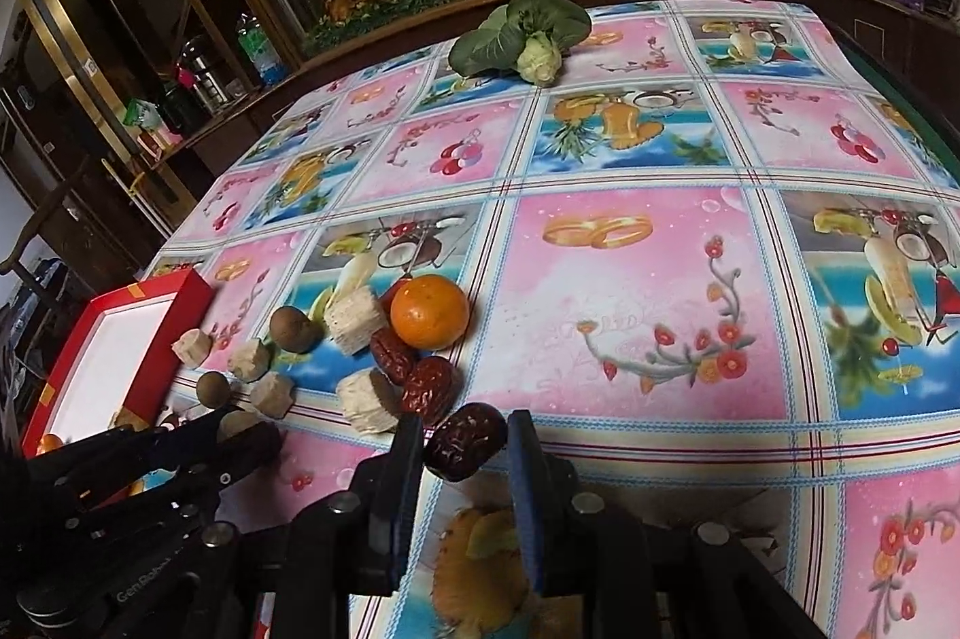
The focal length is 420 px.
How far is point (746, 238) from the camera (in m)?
0.155
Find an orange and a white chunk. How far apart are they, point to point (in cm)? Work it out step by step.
Orange: pixel (430, 309), depth ≈ 16.5 cm
White chunk: pixel (366, 394), depth ≈ 15.1 cm
Gap across the image ≈ 3.9 cm
Depth gap = 16.5 - 15.1 = 1.4 cm
Straight-line distance = √(gap across the image² + depth gap²) = √(3.9² + 1.4²) = 4.1 cm
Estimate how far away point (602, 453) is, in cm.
12.8
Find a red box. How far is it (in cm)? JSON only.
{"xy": [139, 398], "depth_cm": 22.0}
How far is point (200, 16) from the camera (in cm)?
102.3
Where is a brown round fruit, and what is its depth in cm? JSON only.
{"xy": [215, 392], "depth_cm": 20.3}
